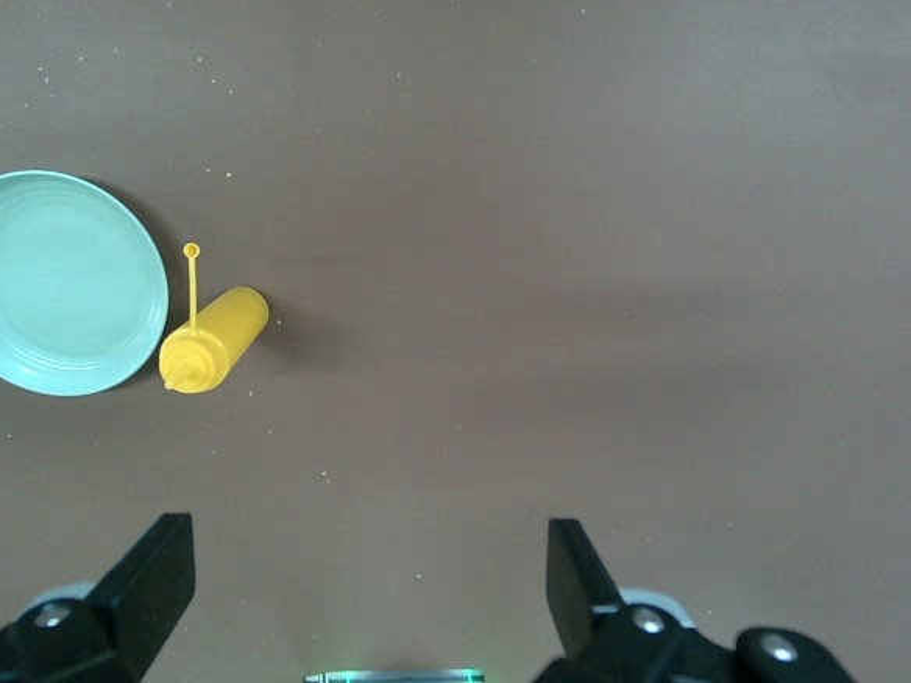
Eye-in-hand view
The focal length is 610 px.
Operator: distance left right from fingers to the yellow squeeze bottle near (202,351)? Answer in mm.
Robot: left: 130
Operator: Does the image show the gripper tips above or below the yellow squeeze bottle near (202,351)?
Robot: below
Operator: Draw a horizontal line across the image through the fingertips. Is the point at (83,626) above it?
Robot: no
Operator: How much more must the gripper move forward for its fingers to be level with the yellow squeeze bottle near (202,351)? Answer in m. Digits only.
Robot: 0.243
